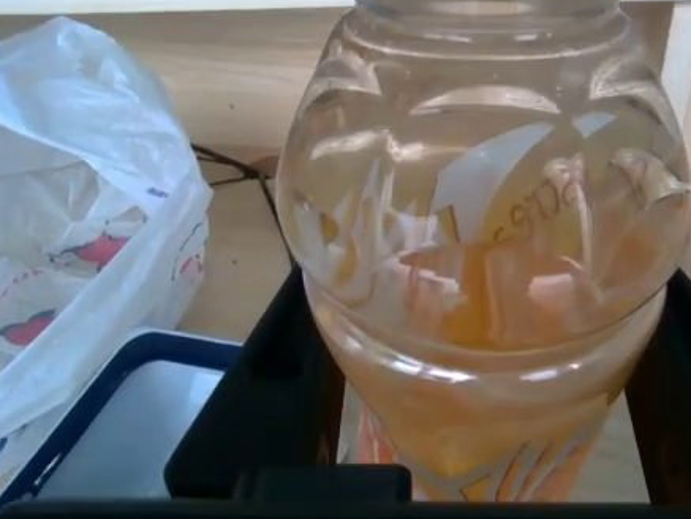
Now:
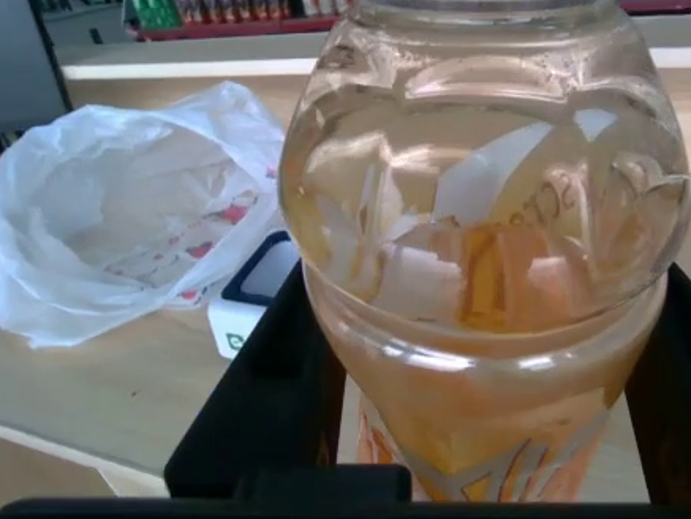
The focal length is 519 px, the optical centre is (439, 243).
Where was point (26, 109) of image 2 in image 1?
out of view
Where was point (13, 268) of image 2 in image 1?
out of view
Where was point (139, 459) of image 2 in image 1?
out of view
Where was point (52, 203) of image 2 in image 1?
out of view
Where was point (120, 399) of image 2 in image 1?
out of view
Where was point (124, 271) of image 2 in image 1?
out of view
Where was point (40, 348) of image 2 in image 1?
out of view
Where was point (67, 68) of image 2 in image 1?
out of view
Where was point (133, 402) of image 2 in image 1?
out of view
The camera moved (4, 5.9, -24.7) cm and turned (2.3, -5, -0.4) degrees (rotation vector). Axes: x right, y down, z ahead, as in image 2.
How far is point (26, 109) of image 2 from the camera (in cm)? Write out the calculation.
In image 1: out of view, so can't triangulate
Estimated depth: about 76.8 cm
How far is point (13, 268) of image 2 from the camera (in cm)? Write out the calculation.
In image 1: out of view, so can't triangulate
Estimated depth: about 51.8 cm
